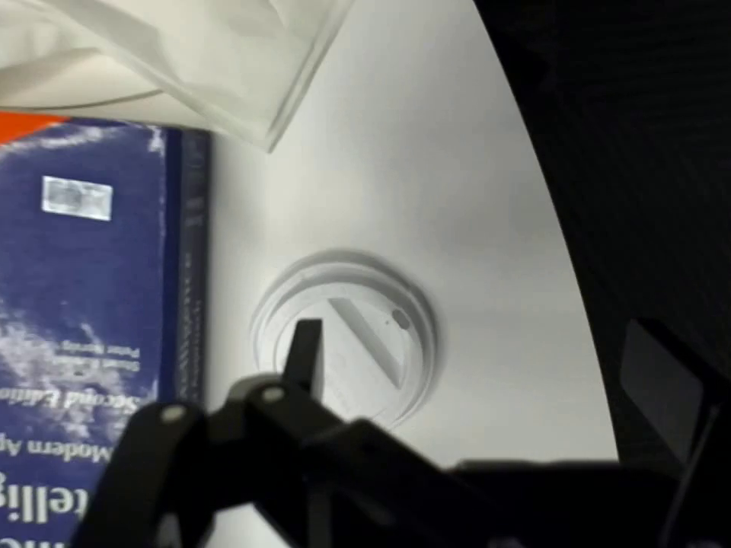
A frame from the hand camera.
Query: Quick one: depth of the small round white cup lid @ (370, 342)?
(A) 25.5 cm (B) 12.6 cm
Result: (A)
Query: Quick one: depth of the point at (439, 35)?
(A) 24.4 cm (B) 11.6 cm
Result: (A)
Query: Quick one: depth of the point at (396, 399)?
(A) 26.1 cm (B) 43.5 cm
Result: (A)
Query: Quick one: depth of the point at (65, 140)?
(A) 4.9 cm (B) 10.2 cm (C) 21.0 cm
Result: (C)
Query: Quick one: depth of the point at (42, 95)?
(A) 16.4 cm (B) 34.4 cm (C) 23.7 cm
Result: (C)
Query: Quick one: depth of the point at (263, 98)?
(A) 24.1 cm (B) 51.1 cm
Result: (A)
